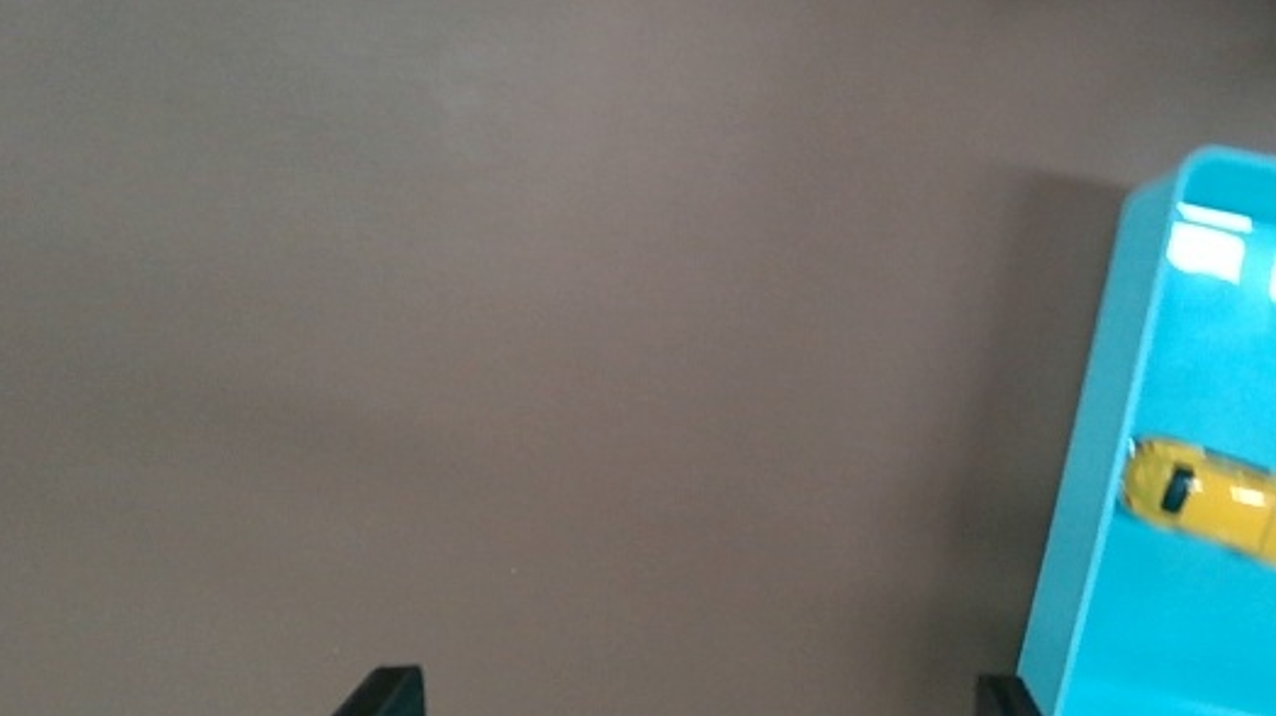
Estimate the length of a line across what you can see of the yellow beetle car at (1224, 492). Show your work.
Physical size ≈ 4.4 cm
Edge pixels: (1209, 539), (1236, 458)
Apparent size = √((1236 − 1209)² + (539 − 458)²) = 85 px
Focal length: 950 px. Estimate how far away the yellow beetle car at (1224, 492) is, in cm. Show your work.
Depth = focal length × physical size / apparent size = 950 × 4.4 / 85 = 49.2 cm
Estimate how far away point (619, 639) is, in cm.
53.4
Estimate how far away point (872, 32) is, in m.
0.497
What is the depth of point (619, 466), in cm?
52.5
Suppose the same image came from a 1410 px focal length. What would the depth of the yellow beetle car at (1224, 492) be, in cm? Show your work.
Depth = focal length × physical size / apparent size = 1410 × 4.4 / 85 = 73.0 cm
